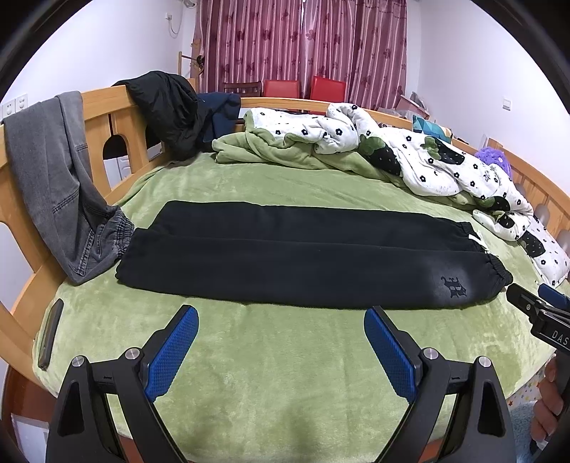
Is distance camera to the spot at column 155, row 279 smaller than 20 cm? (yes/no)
no
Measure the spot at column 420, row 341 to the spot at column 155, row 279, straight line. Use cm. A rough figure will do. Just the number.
47
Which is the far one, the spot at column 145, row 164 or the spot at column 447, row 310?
spot at column 145, row 164
